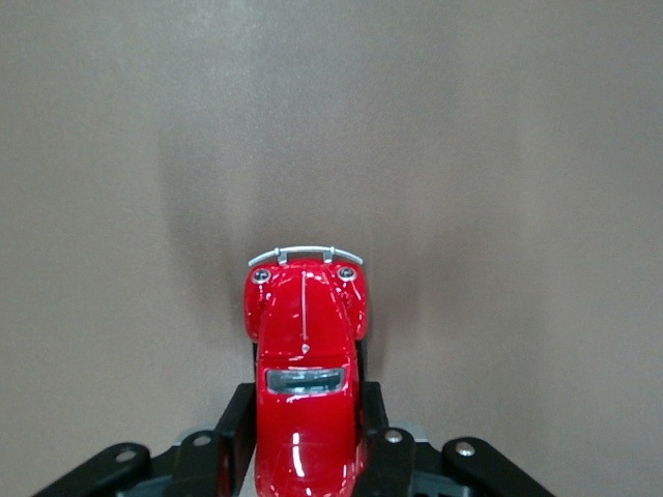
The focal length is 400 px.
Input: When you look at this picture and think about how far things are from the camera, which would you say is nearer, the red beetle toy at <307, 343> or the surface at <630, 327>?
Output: red beetle toy at <307, 343>
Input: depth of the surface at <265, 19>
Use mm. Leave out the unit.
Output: 148
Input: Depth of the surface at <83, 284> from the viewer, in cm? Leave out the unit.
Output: 15.9
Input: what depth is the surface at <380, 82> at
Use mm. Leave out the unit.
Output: 152
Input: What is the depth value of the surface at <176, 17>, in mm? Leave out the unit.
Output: 147
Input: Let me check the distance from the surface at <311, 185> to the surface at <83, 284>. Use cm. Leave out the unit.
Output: 9.9
